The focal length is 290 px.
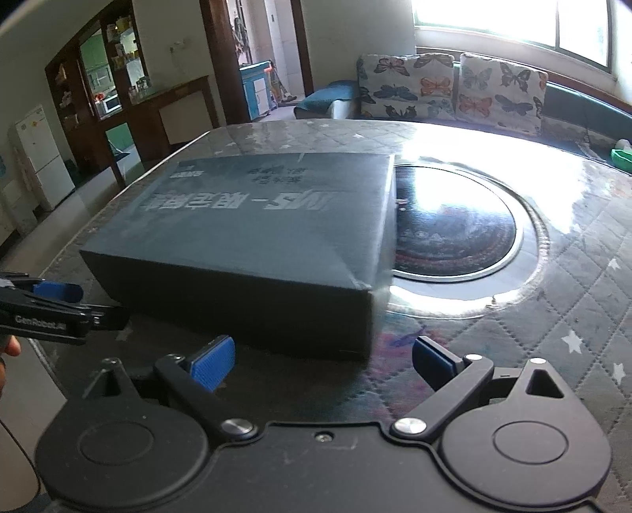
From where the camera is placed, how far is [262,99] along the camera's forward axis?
9.953 ft

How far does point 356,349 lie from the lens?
187mm

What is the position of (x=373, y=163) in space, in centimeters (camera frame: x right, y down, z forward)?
(4.5, -10.0, 25.8)

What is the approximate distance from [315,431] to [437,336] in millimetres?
170

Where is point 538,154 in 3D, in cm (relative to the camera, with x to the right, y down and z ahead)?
(41.3, -22.7, 42.7)

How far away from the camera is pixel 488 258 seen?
0.256m

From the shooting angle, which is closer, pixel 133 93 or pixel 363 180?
pixel 363 180

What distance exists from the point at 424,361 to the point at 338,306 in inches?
2.35

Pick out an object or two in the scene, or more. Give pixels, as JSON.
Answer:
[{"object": "window", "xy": [514, 31]}]

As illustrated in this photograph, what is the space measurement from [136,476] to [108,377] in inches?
1.88

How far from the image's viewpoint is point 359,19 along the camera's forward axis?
144.1 centimetres

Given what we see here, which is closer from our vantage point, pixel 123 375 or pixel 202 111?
pixel 123 375

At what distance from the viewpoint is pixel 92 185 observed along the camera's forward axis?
2.769 metres

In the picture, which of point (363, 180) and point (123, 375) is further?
point (363, 180)

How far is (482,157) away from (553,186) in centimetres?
13.1

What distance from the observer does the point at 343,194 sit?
22.3 centimetres

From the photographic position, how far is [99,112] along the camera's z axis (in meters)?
2.951

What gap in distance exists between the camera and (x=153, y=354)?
0.709ft
